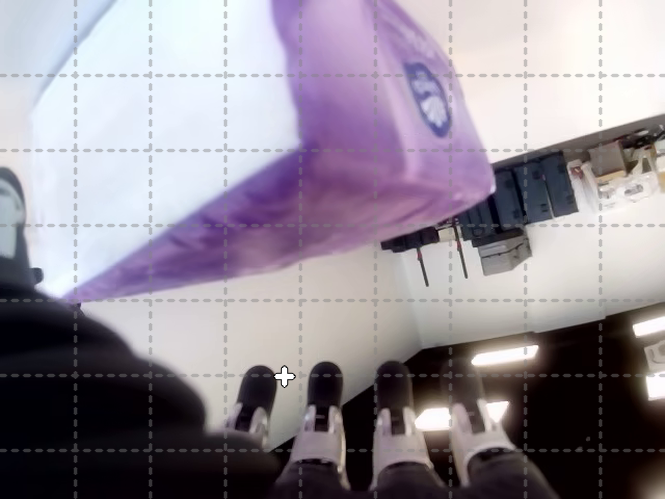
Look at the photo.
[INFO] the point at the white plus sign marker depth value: 4.6 m
